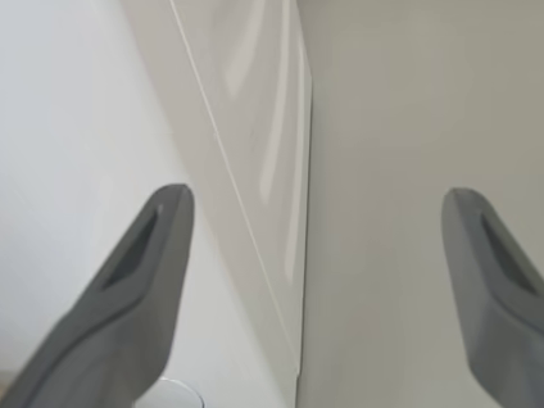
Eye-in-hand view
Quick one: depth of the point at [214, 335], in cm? 38.1
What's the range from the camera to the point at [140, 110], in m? 0.253
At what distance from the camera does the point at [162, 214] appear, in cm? 9.4
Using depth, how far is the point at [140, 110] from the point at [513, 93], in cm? 54.1
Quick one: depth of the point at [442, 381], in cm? 49.4
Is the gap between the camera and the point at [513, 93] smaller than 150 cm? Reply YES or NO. YES
